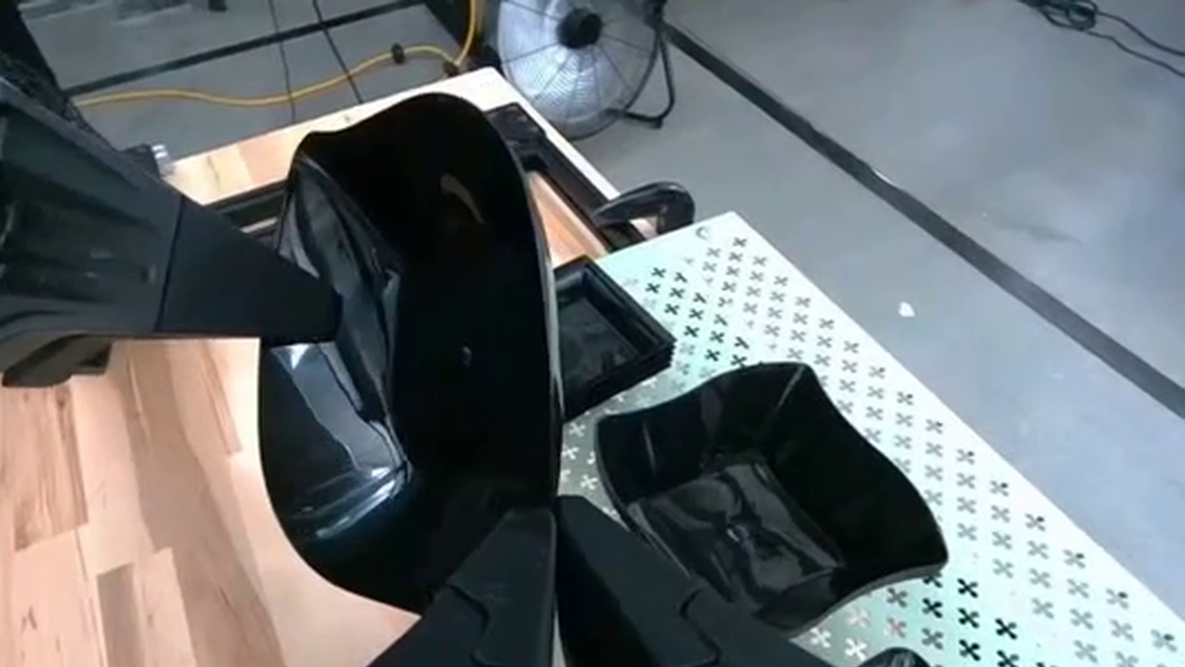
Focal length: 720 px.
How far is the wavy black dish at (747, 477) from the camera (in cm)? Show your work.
Actual size: about 8.8 cm
Edges: (715, 377), (820, 616)
Apparent size = sqrt((820 - 715)^2 + (616 - 377)^2) = 261 px
Depth = focal length * actual size / apparent size = 720 * 8.8 / 261 = 24.3 cm
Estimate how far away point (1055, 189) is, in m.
1.926
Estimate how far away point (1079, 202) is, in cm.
188.8
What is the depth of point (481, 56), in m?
2.177
